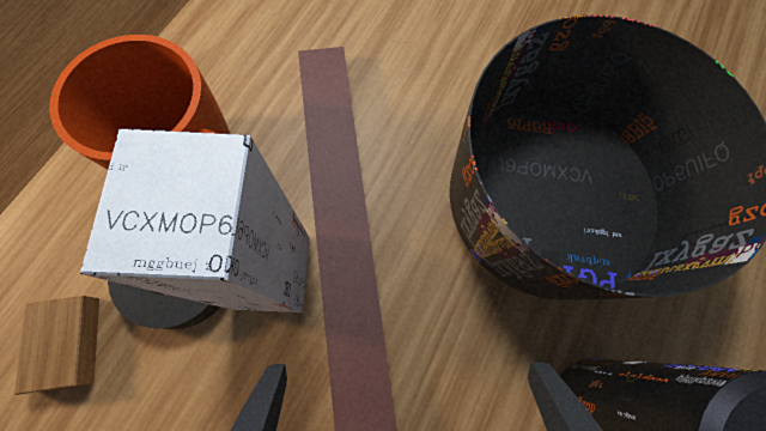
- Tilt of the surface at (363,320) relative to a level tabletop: 0 deg
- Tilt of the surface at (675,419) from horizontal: 90 deg
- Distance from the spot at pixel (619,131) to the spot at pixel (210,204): 29 centimeters
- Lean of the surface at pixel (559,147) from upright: 90 deg
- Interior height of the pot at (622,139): 8 centimeters
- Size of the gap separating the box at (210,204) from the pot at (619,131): 9 centimeters
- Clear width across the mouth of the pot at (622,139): 16 centimeters
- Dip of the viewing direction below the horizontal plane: 72 deg
